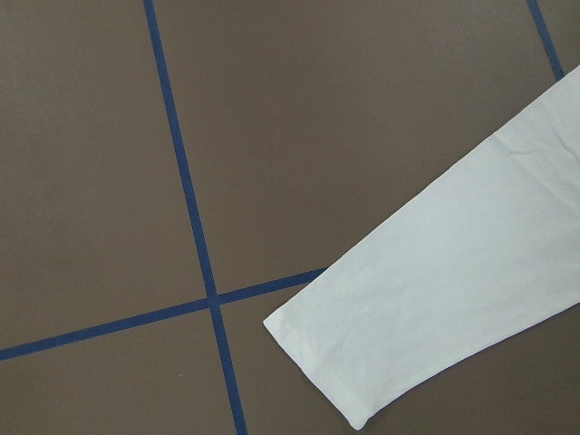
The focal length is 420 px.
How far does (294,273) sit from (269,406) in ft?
0.415

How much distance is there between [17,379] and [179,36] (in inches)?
15.14

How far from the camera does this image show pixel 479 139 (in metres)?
0.428

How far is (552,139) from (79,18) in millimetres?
518

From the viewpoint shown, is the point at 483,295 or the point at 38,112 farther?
the point at 38,112

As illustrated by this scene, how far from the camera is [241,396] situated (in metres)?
0.398

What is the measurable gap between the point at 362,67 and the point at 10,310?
434 millimetres

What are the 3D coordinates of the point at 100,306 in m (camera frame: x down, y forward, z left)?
(0.085, 0.415, 0.187)

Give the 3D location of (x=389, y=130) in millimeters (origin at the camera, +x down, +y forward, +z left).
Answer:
(-92, 433, -101)

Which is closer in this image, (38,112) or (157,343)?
(157,343)

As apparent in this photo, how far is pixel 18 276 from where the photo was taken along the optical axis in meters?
0.422

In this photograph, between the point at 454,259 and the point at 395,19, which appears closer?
the point at 454,259

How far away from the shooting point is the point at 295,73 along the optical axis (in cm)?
44.5

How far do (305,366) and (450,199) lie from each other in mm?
216

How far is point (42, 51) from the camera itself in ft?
1.501

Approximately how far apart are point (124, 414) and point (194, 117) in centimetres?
30.1

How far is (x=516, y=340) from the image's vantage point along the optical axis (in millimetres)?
398

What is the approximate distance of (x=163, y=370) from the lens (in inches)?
15.91

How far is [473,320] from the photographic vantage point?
0.401m

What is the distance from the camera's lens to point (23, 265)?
0.423m

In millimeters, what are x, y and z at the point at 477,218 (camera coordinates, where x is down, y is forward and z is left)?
(-1, 416, -184)
